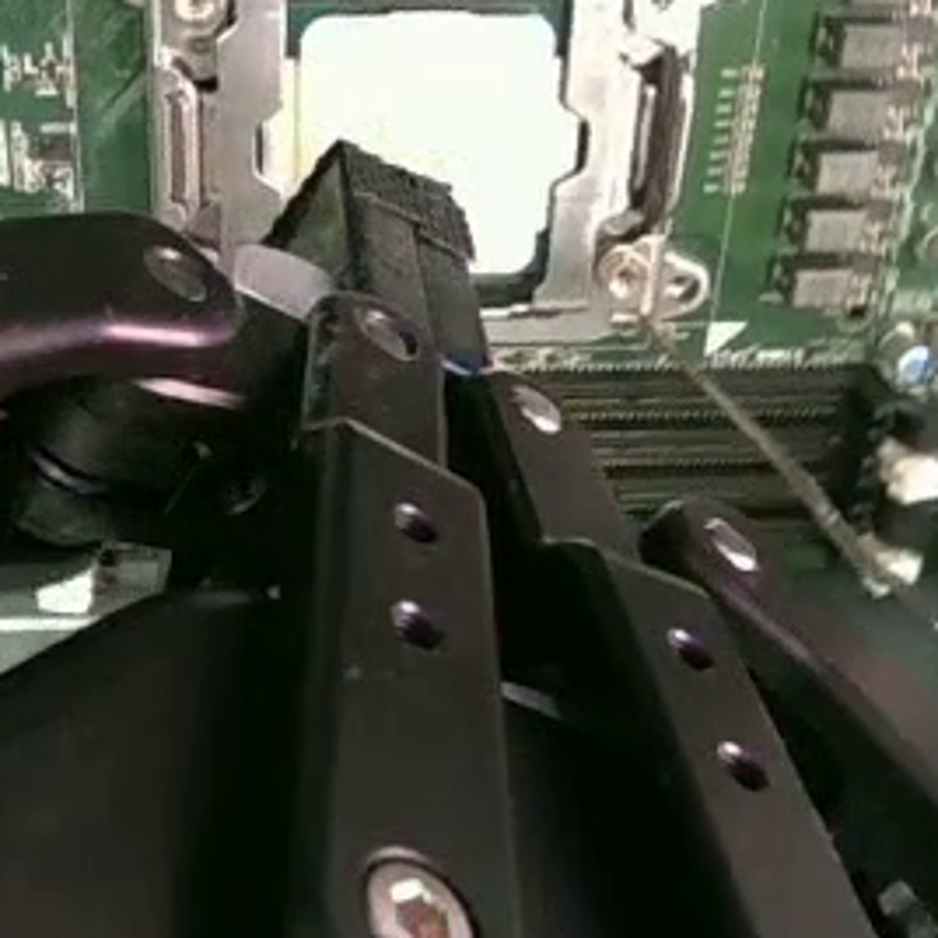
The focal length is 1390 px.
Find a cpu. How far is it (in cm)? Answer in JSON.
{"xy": [467, 117], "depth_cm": 21.5}
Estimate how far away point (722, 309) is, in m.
0.241
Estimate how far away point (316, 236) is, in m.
0.158
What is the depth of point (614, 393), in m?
0.247
